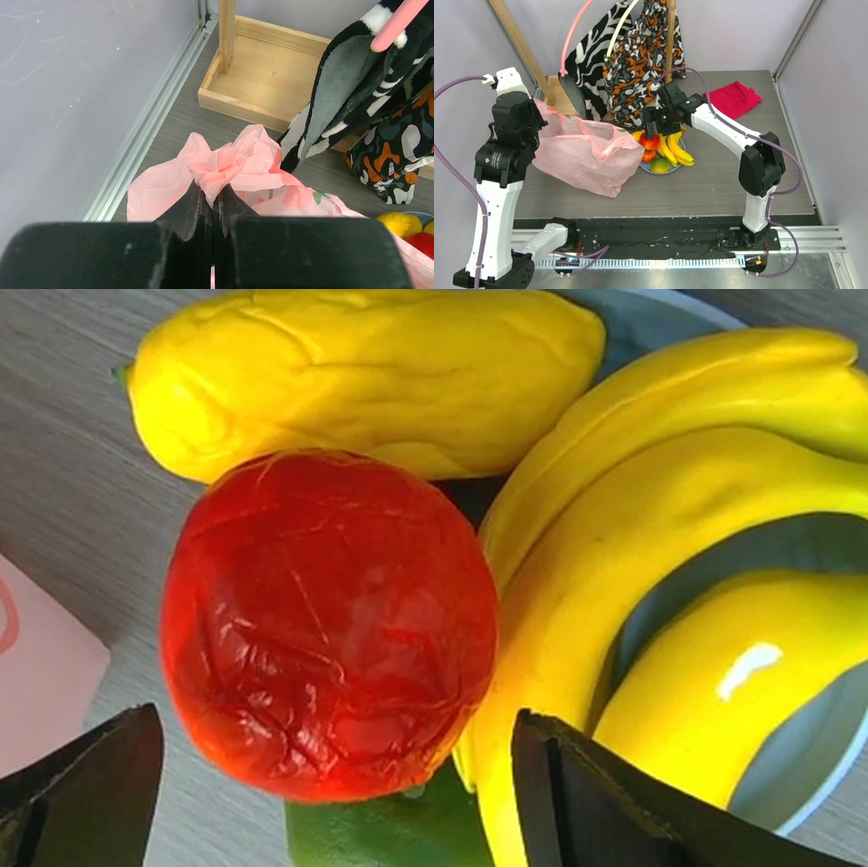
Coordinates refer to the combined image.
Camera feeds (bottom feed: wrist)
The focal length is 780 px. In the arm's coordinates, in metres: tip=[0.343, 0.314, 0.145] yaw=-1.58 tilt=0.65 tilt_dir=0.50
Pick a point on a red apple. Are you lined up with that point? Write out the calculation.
Red apple: pixel (320, 617)
Going straight down, the gripper lands at: (338, 729)
Offset right in the picture ~ -0.003 m
Offset up in the picture ~ 0.022 m
Picture right, in the arm's axes = (cos(yaw), sin(yaw)) = (cos(-1.58), sin(-1.58)) = (-0.009, -1.000)
Picture up, in the arm's axes = (-sin(yaw), cos(yaw)) = (1.000, -0.009)
Move = offset right * picture right + offset up * picture up = -0.003 * (-0.009, -1.000) + 0.022 * (1.000, -0.009) = (0.022, 0.003) m
Goal = tip + move = (0.343, 0.314) + (0.022, 0.003) = (0.365, 0.317) m
Length of the move = sqrt(0.022**2 + 0.003**2) = 0.022 m
Lined up (within 0.02 m)? 0.022 >= 0.02, so no
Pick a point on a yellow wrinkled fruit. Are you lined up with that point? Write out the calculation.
Yellow wrinkled fruit: pixel (370, 369)
Going straight down, the gripper lands at: (338, 729)
Offset right in the picture ~ -0.013 m (measured in the arm's xy plane; from this camera angle, the point appears right of the landing spot)
Offset up in the picture ~ 0.066 m
Picture right, in the arm's axes = (cos(yaw), sin(yaw)) = (cos(-1.58), sin(-1.58)) = (-0.009, -1.000)
Picture up, in the arm's axes = (-sin(yaw), cos(yaw)) = (1.000, -0.009)
Move = offset right * picture right + offset up * picture up = -0.013 * (-0.009, -1.000) + 0.066 * (1.000, -0.009) = (0.066, 0.012) m
Goal = tip + move = (0.343, 0.314) + (0.066, 0.012) = (0.409, 0.326) m
Length of the move = sqrt(0.066**2 + 0.012**2) = 0.067 m
Lined up (within 0.02 m)? 0.067 >= 0.02, so no
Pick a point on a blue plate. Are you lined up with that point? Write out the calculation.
Blue plate: pixel (825, 758)
Going straight down, the gripper lands at: (338, 729)
Offset right in the picture ~ 0.107 m
Offset up in the picture ~ -0.036 m
Picture right, in the arm's axes = (cos(yaw), sin(yaw)) = (cos(-1.58), sin(-1.58)) = (-0.009, -1.000)
Picture up, in the arm's axes = (-sin(yaw), cos(yaw)) = (1.000, -0.009)
Move = offset right * picture right + offset up * picture up = 0.107 * (-0.009, -1.000) + (-0.036) * (1.000, -0.009) = (-0.037, -0.107) m
Goal = tip + move = (0.343, 0.314) + (-0.037, -0.107) = (0.306, 0.207) m
Length of the move = sqrt((-0.037)**2 + (-0.107)**2) = 0.113 m
Lined up (within 0.02 m)? 0.113 >= 0.02, so no
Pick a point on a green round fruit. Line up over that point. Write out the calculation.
Green round fruit: pixel (382, 857)
Going straight down, the gripper lands at: (338, 729)
Offset right in the picture ~ -0.008 m (measured in the arm's xy plane; from this camera angle, the point appears right of the landing spot)
Offset up in the picture ~ -0.066 m
Picture right, in the arm's axes = (cos(yaw), sin(yaw)) = (cos(-1.58), sin(-1.58)) = (-0.009, -1.000)
Picture up, in the arm's axes = (-sin(yaw), cos(yaw)) = (1.000, -0.009)
Move = offset right * picture right + offset up * picture up = -0.008 * (-0.009, -1.000) + (-0.066) * (1.000, -0.009) = (-0.066, 0.009) m
Goal = tip + move = (0.343, 0.314) + (-0.066, 0.009) = (0.277, 0.323) m
Length of the move = sqrt((-0.066)**2 + 0.009**2) = 0.067 m
Lined up before the move (within 0.02 m)? 0.067 >= 0.02, so no
